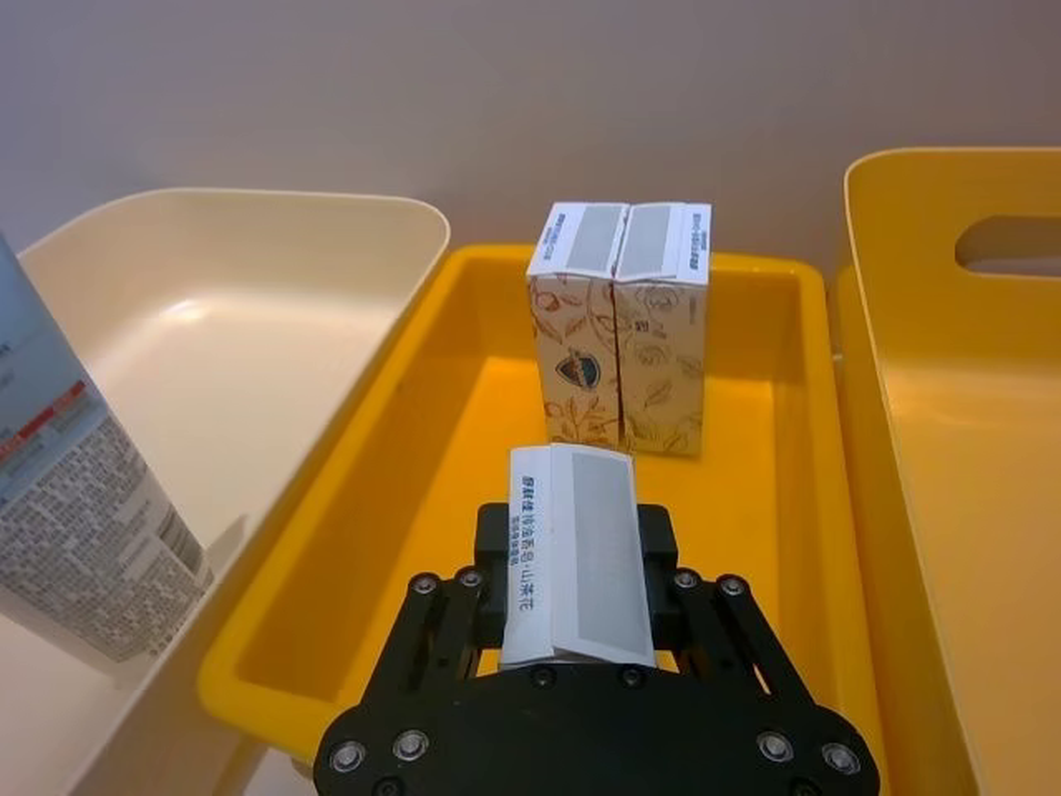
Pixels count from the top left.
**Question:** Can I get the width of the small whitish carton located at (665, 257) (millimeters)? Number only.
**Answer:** 34

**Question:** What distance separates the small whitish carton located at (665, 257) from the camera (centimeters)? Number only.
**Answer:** 25.1

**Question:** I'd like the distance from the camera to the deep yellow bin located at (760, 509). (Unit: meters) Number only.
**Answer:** 0.286

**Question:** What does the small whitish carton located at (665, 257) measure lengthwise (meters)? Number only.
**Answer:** 0.112

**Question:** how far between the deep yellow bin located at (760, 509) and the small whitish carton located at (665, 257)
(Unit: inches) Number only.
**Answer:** 4.7

